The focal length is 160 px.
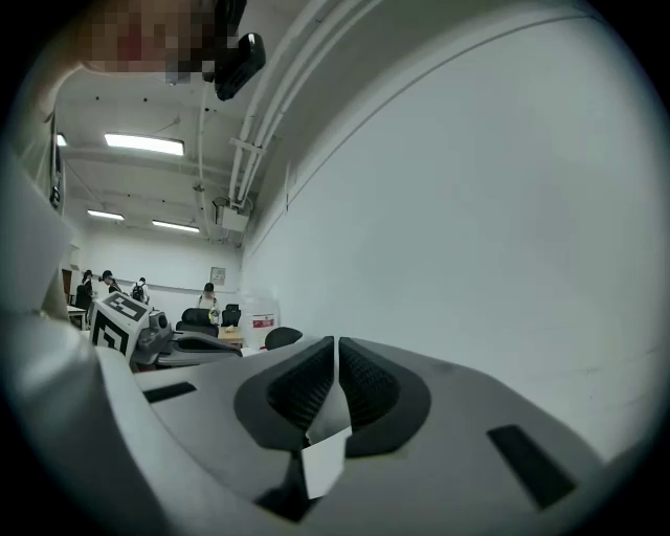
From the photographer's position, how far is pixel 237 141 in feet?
3.66

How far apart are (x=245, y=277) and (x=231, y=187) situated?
2217 millimetres

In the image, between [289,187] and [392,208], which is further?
[289,187]

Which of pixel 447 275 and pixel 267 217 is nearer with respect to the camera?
pixel 447 275

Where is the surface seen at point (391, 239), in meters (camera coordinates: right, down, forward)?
(0.174, -0.078, 0.479)

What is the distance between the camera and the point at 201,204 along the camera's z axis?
9.577 feet

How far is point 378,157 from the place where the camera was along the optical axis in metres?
0.53

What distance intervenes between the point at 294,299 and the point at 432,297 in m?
0.86

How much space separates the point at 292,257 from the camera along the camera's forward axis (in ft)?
3.66

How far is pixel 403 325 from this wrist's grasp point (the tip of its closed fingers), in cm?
39.0

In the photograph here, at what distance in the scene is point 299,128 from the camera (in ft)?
4.72

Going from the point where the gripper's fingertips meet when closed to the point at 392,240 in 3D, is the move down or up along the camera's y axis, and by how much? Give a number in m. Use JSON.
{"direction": "up", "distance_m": 0.127}

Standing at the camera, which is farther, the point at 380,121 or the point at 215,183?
the point at 215,183

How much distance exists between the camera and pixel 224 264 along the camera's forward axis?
15.680 ft

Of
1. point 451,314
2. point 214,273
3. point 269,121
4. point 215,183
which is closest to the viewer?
point 451,314

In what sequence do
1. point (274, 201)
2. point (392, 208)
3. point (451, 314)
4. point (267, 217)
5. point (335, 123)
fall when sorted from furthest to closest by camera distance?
point (267, 217)
point (274, 201)
point (335, 123)
point (392, 208)
point (451, 314)

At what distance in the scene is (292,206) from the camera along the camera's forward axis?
1226 mm

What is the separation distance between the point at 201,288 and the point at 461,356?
6158 millimetres

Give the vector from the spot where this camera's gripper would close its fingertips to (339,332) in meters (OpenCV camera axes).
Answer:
(0.024, 0.237, 0.529)

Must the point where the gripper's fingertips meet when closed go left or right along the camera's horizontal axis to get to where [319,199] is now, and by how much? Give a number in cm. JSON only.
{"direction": "left", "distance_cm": 8.4}

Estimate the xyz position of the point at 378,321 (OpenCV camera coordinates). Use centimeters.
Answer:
(14.0, 19.0, 49.0)

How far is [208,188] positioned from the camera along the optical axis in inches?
97.91

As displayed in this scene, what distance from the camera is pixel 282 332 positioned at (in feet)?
2.48

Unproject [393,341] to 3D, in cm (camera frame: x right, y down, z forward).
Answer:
(17.4, 23.7, 43.6)

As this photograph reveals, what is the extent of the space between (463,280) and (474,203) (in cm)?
18.2

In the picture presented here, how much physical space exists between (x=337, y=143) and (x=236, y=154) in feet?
3.98

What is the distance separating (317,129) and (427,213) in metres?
1.25
